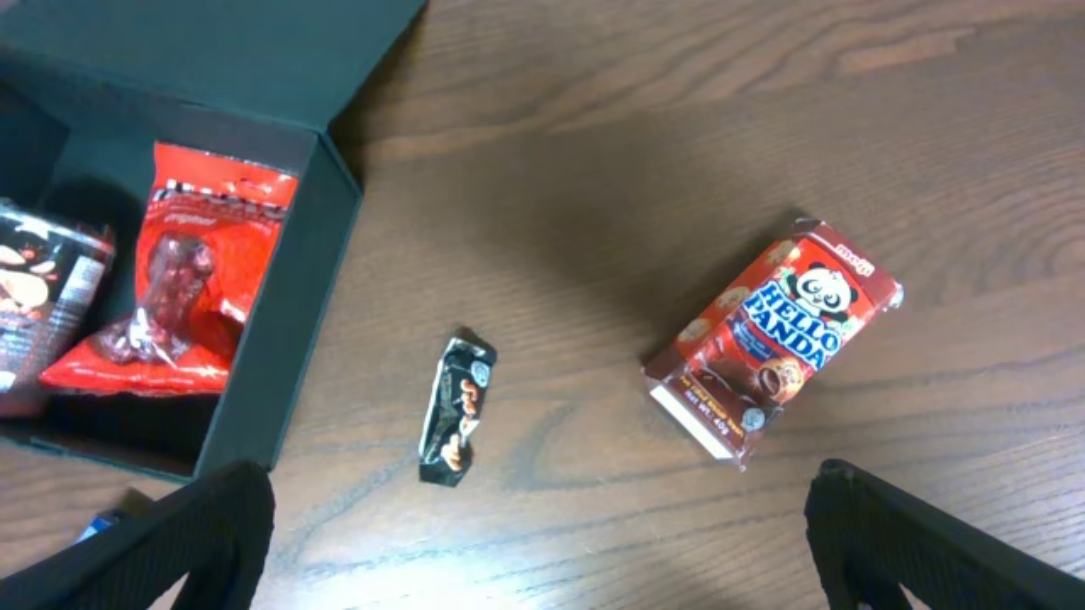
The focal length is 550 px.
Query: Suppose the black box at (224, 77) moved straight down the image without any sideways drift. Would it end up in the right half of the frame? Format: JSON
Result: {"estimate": "no"}
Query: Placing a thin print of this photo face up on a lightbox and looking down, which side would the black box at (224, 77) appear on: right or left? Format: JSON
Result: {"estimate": "left"}
